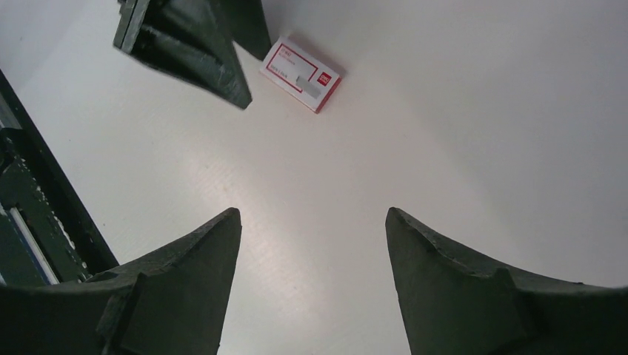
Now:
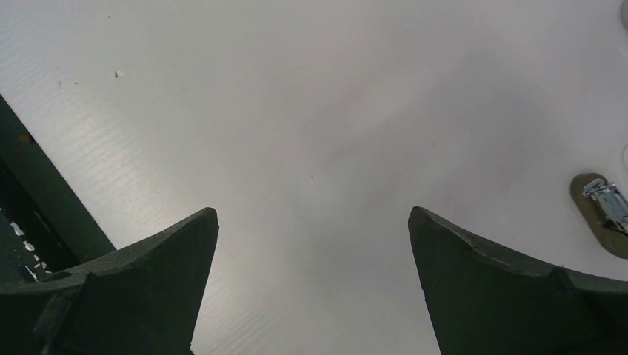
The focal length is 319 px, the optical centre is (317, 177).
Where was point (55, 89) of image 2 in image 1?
hidden
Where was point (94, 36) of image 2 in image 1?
hidden
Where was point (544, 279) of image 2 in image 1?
on the gripper
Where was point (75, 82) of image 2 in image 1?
hidden
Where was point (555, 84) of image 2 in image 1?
hidden
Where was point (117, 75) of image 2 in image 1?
hidden
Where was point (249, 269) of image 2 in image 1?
out of view
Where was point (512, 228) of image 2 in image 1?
out of view
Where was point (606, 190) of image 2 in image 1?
out of view
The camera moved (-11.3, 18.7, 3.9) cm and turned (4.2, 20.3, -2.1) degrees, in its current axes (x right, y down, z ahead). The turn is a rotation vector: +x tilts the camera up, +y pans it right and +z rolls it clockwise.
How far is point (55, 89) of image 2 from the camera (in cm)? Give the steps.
In image 1: hidden, so can't triangulate
Depth ≈ 21.5 cm
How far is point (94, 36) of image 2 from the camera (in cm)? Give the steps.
In image 1: hidden, so can't triangulate
Depth ≈ 21.9 cm
